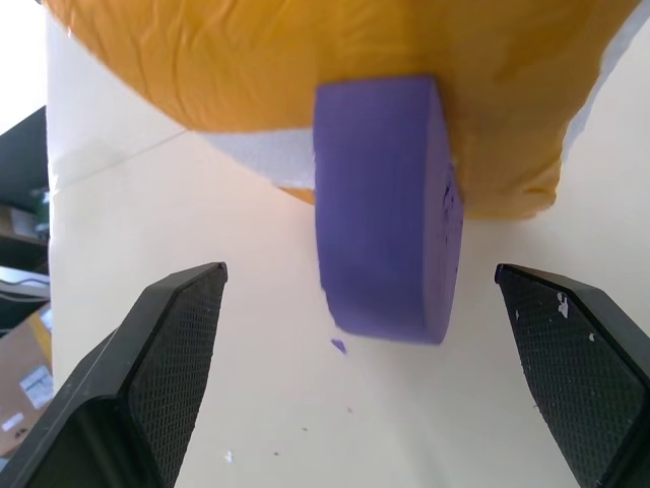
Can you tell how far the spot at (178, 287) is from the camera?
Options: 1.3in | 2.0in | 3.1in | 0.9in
3.1in
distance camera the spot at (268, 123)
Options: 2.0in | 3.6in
3.6in
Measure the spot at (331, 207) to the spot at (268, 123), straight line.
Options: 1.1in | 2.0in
1.1in
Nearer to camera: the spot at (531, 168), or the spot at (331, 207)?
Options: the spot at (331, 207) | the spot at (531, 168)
the spot at (331, 207)
